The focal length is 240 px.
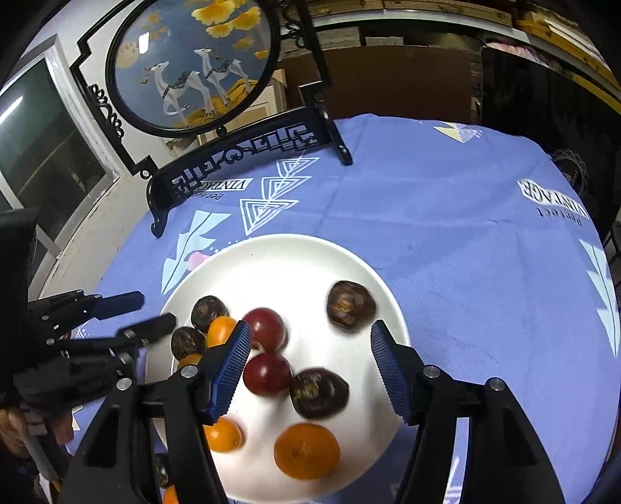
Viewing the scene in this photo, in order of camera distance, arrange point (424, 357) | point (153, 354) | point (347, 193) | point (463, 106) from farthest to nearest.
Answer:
point (463, 106) → point (347, 193) → point (153, 354) → point (424, 357)

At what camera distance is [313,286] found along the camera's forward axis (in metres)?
0.232

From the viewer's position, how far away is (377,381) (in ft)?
0.540

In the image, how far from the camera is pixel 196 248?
0.327 m

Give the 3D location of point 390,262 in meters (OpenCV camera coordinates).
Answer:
(0.081, -0.001, 0.238)

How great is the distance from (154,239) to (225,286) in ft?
0.856

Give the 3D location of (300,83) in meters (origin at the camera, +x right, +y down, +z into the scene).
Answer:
(-0.052, -0.805, 0.844)

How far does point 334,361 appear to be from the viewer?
187 mm

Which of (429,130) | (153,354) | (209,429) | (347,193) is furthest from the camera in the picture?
(429,130)

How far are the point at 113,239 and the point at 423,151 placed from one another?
54.08 inches

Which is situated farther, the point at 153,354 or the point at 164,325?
the point at 153,354

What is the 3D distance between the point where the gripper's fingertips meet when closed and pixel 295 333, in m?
0.088

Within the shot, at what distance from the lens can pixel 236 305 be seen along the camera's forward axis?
0.243 meters

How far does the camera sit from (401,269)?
230mm

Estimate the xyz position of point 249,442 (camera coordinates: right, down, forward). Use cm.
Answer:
(-5.3, 15.4, 15.9)

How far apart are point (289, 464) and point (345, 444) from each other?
0.153ft

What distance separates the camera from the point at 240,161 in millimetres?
404

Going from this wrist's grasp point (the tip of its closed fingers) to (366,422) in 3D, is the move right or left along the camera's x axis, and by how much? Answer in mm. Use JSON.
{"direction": "right", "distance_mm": 40}

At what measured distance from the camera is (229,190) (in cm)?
40.4

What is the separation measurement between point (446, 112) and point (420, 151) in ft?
2.237

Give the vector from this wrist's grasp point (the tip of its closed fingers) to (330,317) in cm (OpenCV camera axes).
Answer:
(1.5, 0.7, 6.4)

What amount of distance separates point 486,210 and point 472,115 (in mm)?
835

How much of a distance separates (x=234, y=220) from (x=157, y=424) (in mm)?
292

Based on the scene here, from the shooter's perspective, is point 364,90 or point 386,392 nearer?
point 386,392

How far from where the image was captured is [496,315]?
0.558 feet

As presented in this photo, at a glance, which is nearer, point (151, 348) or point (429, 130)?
point (151, 348)

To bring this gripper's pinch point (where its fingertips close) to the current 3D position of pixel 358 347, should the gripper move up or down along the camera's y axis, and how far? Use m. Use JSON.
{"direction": "down", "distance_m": 0.033}
